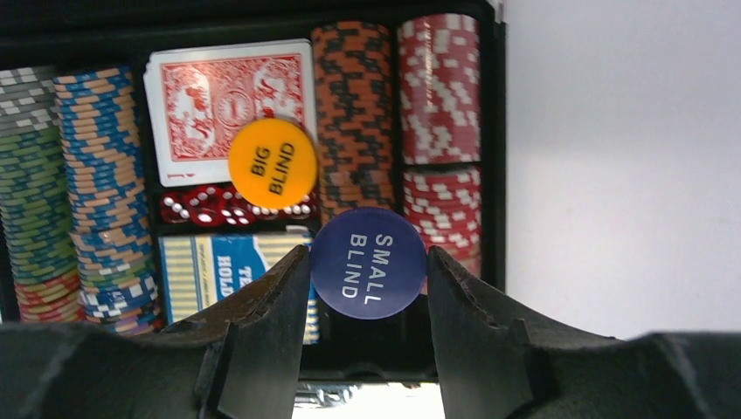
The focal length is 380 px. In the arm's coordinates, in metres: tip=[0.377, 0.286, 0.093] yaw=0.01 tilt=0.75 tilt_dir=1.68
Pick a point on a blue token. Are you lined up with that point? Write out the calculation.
Blue token: at (369, 253)
Spot straight below the gripper: (369, 252)
Error right in the image ≈ 0.000 m
Error up in the image ≈ 0.000 m
Image right, in the arm's axes = (cos(yaw), sin(yaw)) = (cos(0.01), sin(0.01)) = (1.000, 0.010)
Image up, in the arm's axes = (-sin(yaw), cos(yaw)) = (-0.010, 1.000)
Move = error right × image right + error up × image up = 0.000 × (1.000, 0.010) + 0.000 × (-0.010, 1.000) = (0.000, 0.000) m
Goal = tip + move = (0.377, 0.286) + (0.000, 0.000) = (0.377, 0.286) m
Length of the move = √(0.000² + 0.000²) = 0.000 m
Lined up (within 0.02 m)? 0.000 < 0.02, so yes
